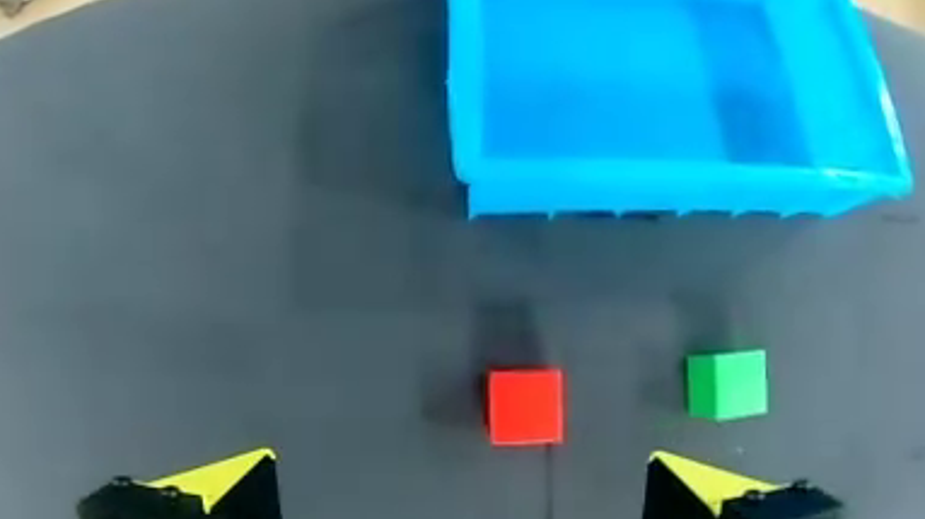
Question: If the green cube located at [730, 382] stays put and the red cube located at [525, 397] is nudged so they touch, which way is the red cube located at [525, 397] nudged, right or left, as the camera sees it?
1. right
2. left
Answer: 1. right

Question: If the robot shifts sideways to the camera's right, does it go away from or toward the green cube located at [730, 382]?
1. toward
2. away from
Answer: 1. toward

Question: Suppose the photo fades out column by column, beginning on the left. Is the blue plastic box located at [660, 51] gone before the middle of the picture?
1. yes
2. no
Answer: 2. no

